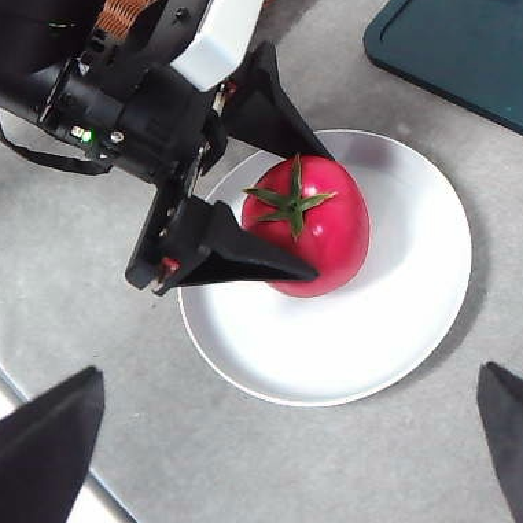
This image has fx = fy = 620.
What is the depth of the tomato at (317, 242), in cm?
34.8
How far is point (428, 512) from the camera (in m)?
0.321
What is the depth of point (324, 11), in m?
0.495
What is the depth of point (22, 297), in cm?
45.6
